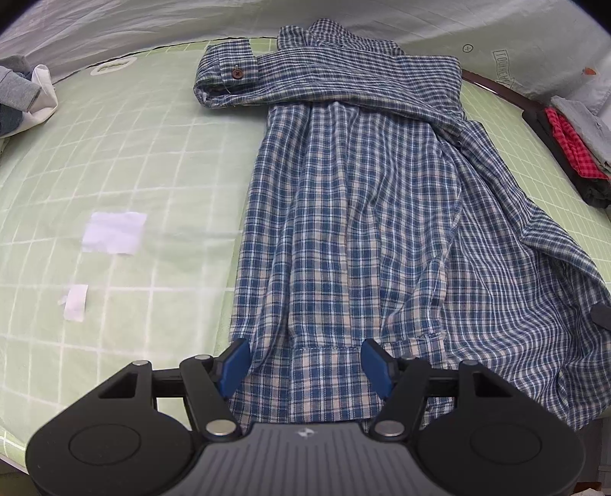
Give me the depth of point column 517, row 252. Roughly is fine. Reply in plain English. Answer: Somewhere near 9 inches.
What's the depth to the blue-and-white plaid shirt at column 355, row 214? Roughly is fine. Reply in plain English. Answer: Somewhere near 8 inches.
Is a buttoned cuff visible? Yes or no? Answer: Yes
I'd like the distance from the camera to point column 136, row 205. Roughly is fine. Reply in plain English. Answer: Maybe 8 inches.
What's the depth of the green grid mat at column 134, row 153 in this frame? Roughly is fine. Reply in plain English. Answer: About 9 inches from the camera.
